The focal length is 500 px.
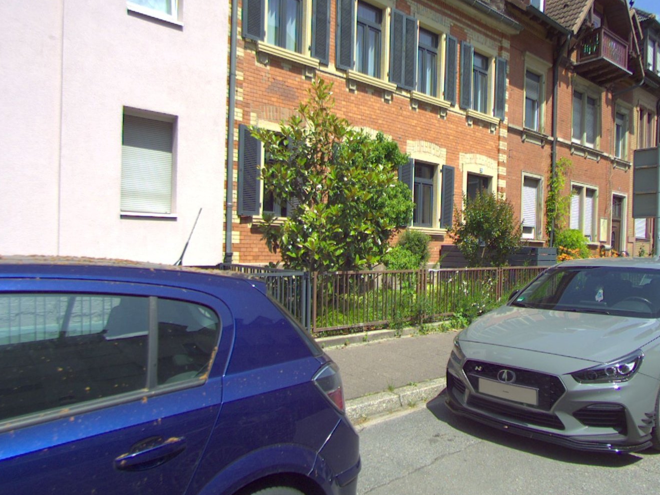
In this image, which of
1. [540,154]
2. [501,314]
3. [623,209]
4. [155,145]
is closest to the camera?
[501,314]

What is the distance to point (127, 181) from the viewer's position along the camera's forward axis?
8284 mm

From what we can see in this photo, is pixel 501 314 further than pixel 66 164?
No

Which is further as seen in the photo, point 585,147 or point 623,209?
point 623,209

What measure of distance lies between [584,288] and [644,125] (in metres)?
19.4

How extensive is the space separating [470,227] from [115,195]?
667cm

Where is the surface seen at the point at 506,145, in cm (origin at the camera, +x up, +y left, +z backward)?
(288, -521, -1444)

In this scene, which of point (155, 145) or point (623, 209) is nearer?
point (155, 145)

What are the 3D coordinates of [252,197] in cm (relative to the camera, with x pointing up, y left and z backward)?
(90, 145, -937)

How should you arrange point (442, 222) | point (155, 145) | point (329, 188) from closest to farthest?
1. point (329, 188)
2. point (155, 145)
3. point (442, 222)

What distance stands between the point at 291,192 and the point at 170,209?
2.43 metres

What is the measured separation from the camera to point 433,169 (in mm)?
12874

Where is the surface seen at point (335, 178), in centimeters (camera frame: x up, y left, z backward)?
(98, -8, -736)

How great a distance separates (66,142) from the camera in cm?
747

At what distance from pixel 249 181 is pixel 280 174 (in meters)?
2.23

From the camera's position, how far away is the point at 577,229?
1647cm

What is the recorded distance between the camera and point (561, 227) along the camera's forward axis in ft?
53.6

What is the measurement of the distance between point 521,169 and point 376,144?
9.14 meters

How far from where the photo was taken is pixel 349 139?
7.79 meters

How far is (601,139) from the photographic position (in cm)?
1798

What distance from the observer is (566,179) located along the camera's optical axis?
16.2 m

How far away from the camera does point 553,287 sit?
16.8 feet

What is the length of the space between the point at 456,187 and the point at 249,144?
622 centimetres
